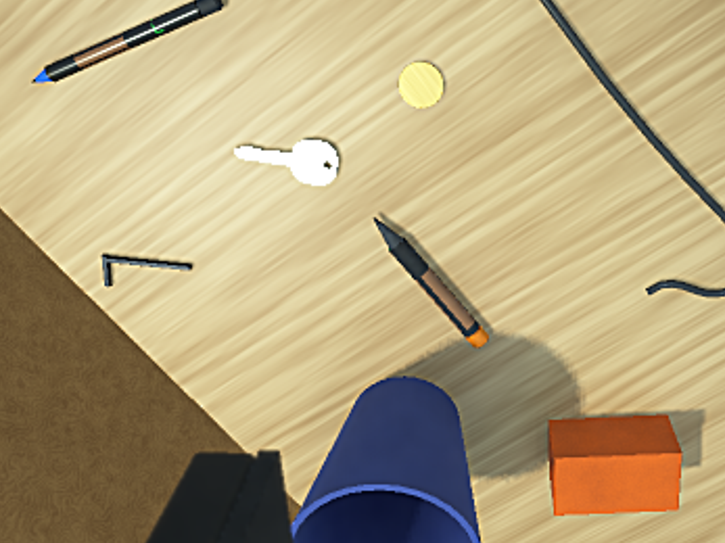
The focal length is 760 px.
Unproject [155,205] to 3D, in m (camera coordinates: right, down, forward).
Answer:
(-0.101, -0.033, 0.399)

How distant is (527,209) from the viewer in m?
0.371

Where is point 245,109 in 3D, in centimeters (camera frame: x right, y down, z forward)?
(-5.4, -7.6, 37.2)

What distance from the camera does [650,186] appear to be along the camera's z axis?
35.6cm

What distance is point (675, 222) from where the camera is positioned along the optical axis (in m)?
0.362

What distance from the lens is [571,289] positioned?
38.5cm

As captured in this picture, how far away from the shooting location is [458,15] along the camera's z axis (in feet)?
1.111

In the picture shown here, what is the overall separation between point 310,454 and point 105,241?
0.530ft

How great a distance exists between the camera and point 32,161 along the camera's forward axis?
0.399 meters

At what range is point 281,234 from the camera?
396 millimetres

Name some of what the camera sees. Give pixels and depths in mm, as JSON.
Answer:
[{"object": "coin", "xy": [421, 84], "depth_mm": 352}, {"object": "key", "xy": [299, 159], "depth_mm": 374}, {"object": "cup", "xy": [391, 535], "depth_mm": 400}, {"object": "pen", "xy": [433, 287], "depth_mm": 384}]

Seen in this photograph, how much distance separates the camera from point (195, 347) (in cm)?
43.1
